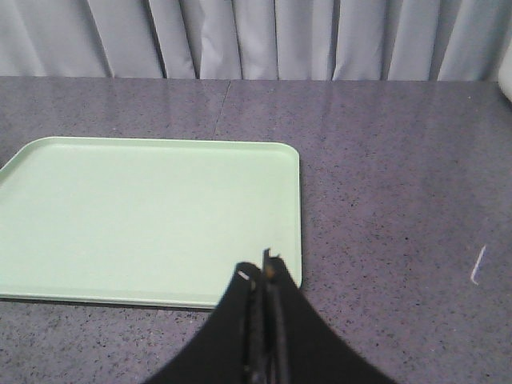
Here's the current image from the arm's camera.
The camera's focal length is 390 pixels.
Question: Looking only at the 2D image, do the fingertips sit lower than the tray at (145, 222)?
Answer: Yes.

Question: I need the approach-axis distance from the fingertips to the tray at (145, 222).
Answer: ~28.8 cm.

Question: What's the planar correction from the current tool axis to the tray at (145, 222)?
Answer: 12.3 cm to the left and 12.0 cm down.

